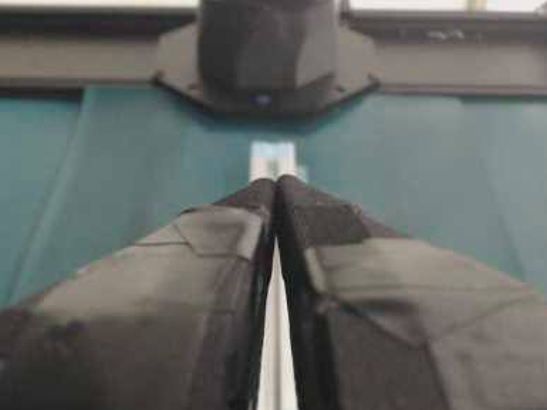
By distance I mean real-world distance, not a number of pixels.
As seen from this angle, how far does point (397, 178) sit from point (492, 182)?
6.5cm

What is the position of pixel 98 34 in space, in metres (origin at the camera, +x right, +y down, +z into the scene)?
(-0.159, -0.155, 0.817)

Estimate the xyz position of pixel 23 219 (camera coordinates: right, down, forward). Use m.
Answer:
(-0.153, 0.009, 0.554)

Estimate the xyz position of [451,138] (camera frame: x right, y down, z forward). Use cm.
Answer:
(12.7, -4.8, 64.6)

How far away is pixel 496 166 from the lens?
623 millimetres

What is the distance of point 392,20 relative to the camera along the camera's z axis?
864 millimetres

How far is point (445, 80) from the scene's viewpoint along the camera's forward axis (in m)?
0.76

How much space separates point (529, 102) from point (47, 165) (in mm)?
371

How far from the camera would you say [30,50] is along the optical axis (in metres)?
0.79

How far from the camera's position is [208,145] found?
0.62m

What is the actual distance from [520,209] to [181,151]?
0.23 metres

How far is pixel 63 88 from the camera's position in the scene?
2.289 feet

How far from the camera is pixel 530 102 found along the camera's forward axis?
2.324ft

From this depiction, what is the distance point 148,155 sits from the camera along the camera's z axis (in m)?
0.60

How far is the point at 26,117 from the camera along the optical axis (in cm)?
67.3
